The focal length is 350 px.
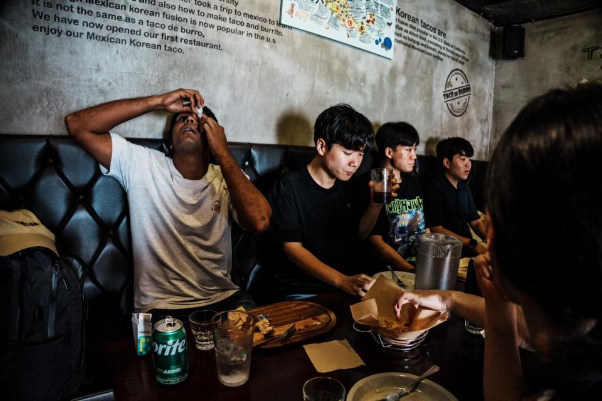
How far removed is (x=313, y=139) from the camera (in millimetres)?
2625

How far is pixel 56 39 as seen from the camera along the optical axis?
162cm

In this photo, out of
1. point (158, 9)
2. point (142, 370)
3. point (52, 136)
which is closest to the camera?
point (142, 370)

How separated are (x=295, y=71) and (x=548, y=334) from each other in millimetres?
2223

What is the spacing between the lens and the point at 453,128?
380cm

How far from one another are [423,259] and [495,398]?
57cm

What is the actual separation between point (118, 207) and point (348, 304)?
120 centimetres

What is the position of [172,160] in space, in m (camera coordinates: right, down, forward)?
(-0.65, -0.20, 1.79)

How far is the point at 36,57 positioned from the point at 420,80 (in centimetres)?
296

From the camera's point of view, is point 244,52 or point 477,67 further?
point 477,67

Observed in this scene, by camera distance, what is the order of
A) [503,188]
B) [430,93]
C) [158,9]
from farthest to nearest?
1. [430,93]
2. [158,9]
3. [503,188]

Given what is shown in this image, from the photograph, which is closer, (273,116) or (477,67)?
(273,116)

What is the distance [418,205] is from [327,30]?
1412 mm

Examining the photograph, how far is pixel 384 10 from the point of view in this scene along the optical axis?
2.83 metres

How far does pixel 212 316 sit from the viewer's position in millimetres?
981

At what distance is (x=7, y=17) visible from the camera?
60.1 inches

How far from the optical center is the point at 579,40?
3641 millimetres

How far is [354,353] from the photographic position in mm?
929

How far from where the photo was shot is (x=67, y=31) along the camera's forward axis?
1635 mm

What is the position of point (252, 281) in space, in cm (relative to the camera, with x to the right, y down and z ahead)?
(-29, 48, 208)

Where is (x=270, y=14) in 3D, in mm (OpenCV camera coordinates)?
(-195, -1195, 2254)

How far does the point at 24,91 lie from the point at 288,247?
55.6 inches

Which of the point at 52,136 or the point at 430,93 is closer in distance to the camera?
the point at 52,136
